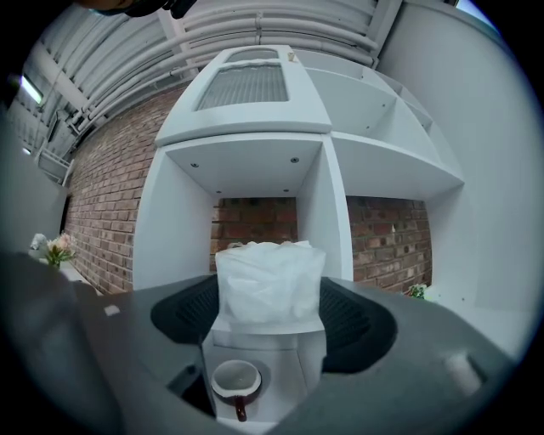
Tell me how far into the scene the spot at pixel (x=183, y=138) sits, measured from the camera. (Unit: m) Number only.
0.166
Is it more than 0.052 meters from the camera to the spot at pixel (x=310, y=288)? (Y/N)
Y
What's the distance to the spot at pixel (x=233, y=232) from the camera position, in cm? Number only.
44.5
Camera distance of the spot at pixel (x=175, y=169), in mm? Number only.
197
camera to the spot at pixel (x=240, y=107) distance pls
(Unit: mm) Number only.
168
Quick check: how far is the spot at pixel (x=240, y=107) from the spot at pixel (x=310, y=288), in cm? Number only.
25.3
